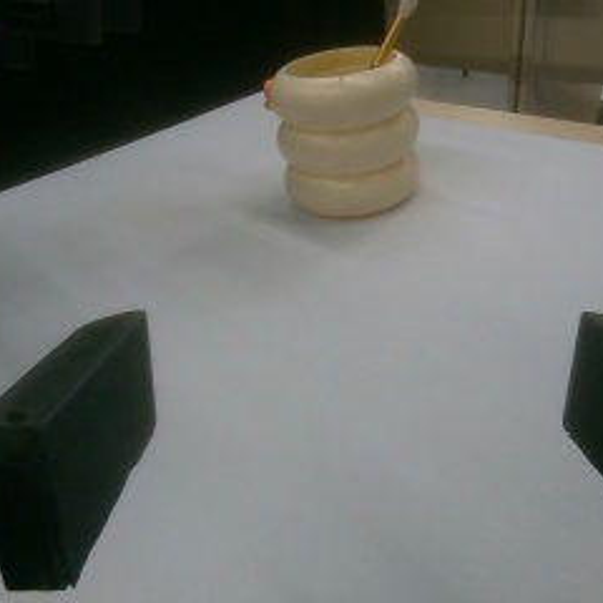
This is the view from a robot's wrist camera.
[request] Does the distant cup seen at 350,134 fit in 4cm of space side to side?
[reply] no
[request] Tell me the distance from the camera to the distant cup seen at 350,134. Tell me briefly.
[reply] Roughly 36.1cm.
